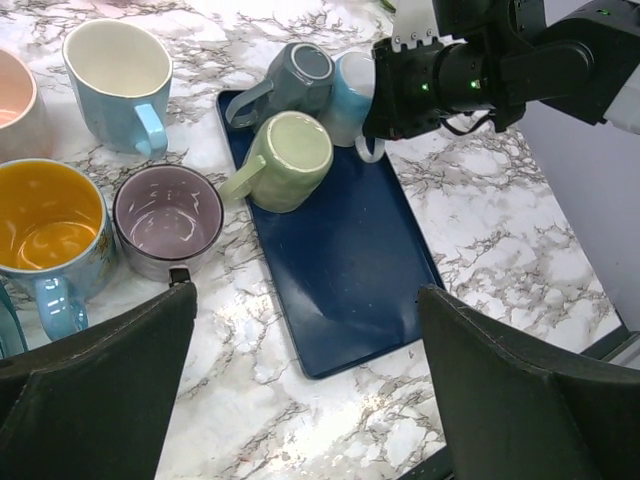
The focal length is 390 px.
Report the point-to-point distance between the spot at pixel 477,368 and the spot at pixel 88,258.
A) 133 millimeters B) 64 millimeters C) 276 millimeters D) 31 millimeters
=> C
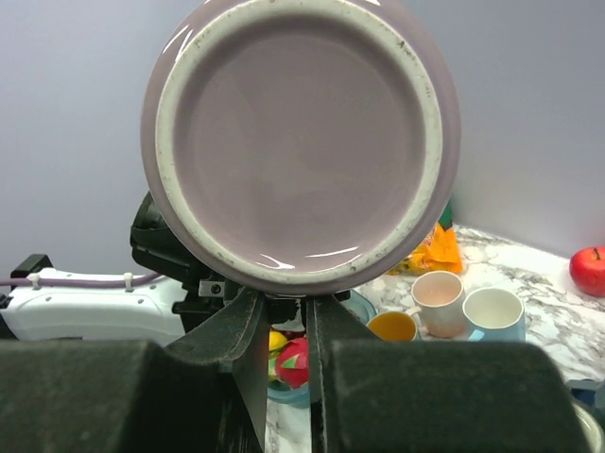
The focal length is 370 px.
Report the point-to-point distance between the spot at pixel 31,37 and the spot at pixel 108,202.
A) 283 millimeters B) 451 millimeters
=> A
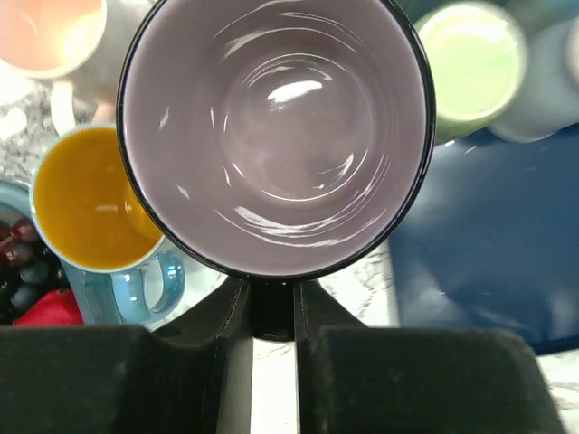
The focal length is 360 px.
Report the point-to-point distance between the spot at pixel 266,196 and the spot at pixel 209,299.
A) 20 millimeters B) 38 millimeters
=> B
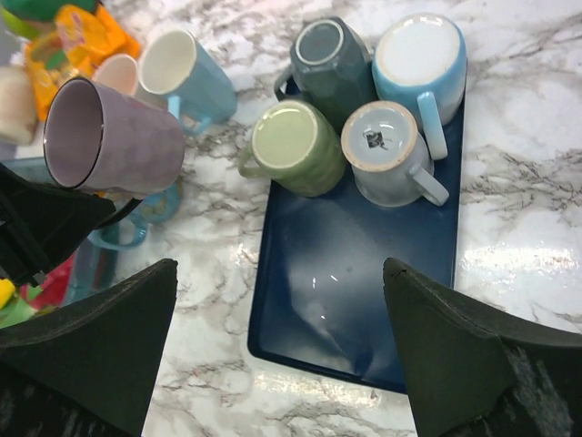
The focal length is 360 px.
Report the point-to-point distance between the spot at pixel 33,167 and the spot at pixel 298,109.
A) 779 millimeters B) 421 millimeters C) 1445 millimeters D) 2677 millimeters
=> B
